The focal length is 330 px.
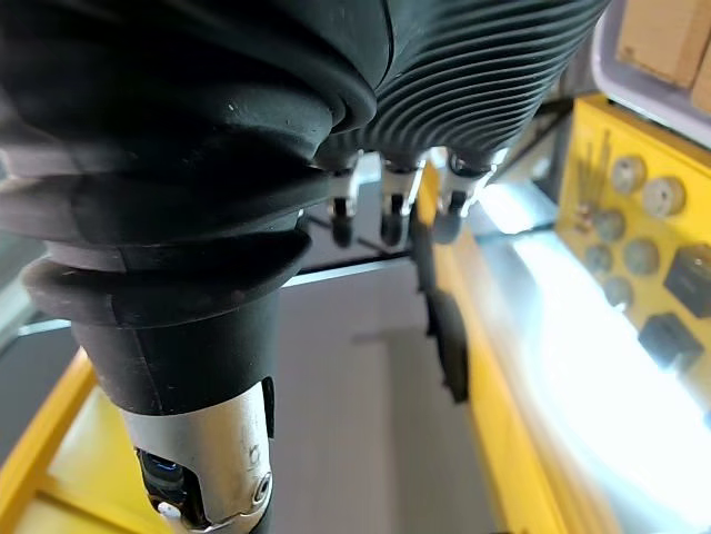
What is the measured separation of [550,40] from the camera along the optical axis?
7.5cm

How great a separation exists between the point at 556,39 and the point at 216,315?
0.096 meters

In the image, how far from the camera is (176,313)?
5.9 cm

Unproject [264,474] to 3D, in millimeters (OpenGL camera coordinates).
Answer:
(-23, -53, -92)

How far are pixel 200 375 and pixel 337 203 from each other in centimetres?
11.9

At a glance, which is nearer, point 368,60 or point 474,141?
point 368,60

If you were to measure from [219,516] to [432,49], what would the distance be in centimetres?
12.3

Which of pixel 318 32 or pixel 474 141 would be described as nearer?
pixel 318 32

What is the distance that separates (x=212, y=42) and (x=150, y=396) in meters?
0.067

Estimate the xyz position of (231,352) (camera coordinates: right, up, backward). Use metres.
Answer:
(-0.026, -0.016, -0.076)

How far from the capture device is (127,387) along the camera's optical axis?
0.070 meters

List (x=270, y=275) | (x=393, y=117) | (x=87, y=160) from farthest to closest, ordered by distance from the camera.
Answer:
(x=393, y=117) > (x=270, y=275) > (x=87, y=160)

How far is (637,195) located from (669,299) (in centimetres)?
22.9

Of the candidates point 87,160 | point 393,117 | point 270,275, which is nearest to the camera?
point 87,160

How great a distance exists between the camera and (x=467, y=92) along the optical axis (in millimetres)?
93

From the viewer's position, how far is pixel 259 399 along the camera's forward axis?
8.7 centimetres

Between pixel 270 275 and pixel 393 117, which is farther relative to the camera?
pixel 393 117

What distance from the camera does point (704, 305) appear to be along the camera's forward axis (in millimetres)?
604

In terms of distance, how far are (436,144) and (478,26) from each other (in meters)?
0.053

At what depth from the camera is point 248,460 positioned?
0.085m

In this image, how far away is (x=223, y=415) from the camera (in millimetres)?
78

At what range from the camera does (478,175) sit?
0.148 metres

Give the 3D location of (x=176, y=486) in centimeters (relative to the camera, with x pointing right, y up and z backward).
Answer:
(-4.0, -4.8, -7.8)
